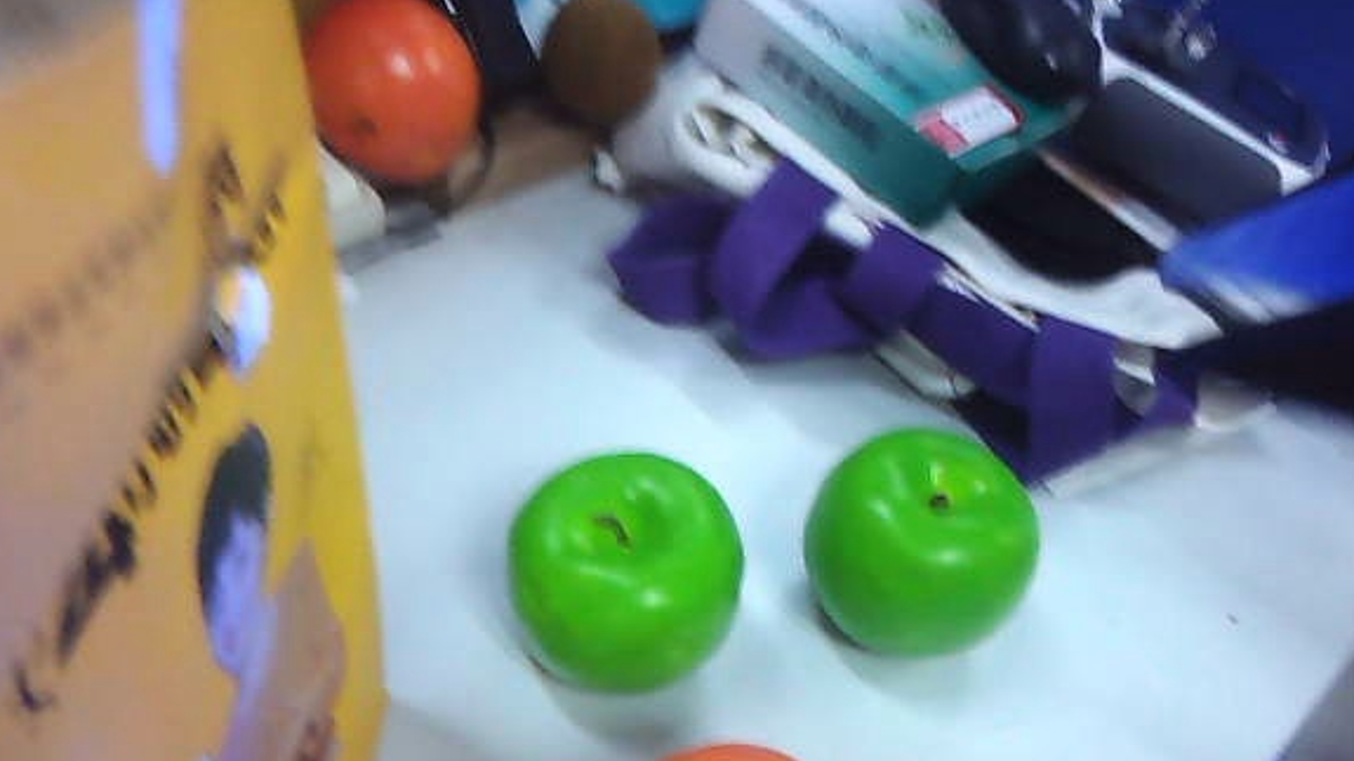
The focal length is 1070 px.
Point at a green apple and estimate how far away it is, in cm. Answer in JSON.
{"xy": [919, 524], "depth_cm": 35.1}
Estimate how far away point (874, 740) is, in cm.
37.7
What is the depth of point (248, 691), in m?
0.20
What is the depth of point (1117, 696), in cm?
40.4
